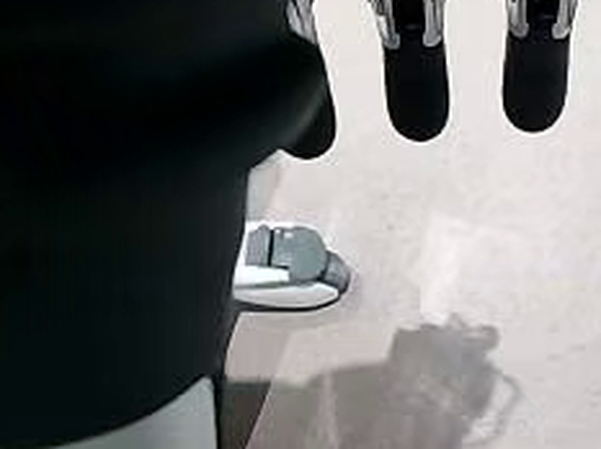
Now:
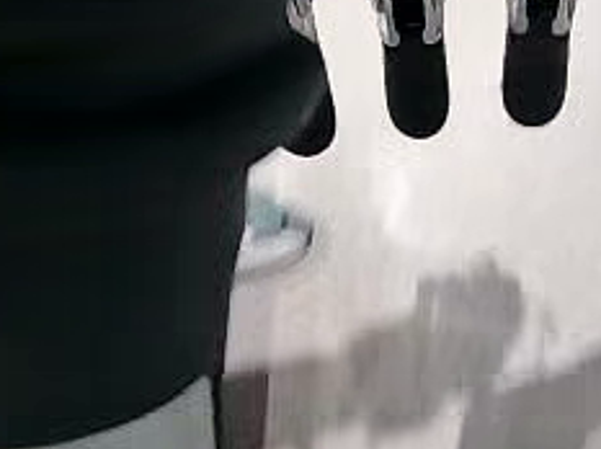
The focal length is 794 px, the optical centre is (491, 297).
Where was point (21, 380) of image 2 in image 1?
on the gripper
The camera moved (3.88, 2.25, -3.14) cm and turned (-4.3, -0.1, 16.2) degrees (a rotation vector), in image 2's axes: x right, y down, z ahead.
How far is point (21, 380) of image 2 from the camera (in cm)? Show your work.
In image 1: it moves with the camera, so can't triangulate
Estimated depth ≈ 4.9 cm
